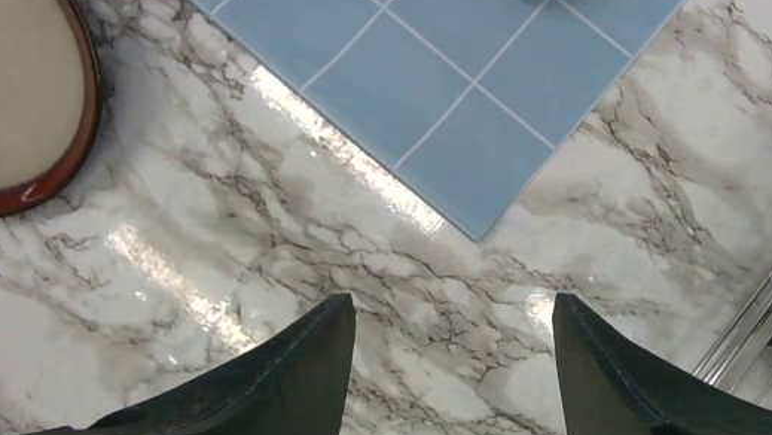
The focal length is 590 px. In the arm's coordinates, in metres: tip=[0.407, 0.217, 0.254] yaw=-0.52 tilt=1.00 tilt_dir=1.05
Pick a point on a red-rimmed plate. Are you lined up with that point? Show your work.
Red-rimmed plate: pixel (63, 161)
Spot straight below the gripper: (464, 309)
Gap right in the picture ≈ -0.254 m
Gap up in the picture ≈ 0.094 m
Picture right, in the arm's axes = (cos(yaw), sin(yaw)) = (cos(-0.52), sin(-0.52)) = (0.868, -0.497)
Picture up, in the arm's axes = (-sin(yaw), cos(yaw)) = (0.497, 0.868)
Move = gap right * picture right + gap up * picture up = -0.254 * (0.868, -0.497) + 0.094 * (0.497, 0.868) = (-0.174, 0.208) m
New position = tip + move = (0.407, 0.217) + (-0.174, 0.208) = (0.233, 0.425) m
Length of the move = sqrt((-0.174)^2 + 0.208^2) = 0.271 m
Lined up (within 0.02 m)? 0.271 >= 0.02, so no
